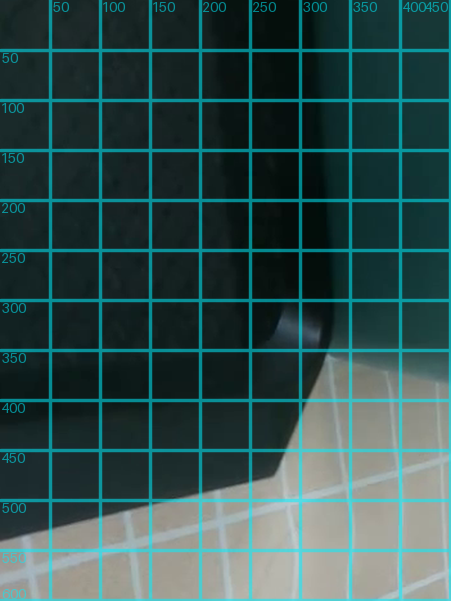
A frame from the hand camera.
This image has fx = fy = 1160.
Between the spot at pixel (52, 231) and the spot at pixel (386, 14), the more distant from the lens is the spot at pixel (386, 14).
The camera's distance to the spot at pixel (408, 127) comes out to 397 mm.
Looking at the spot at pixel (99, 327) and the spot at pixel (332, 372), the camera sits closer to the spot at pixel (99, 327).
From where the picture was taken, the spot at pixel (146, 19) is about 373 mm away.
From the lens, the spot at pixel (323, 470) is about 438 mm away.
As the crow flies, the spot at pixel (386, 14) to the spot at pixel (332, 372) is 131 mm.
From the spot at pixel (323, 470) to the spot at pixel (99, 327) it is 135 mm.
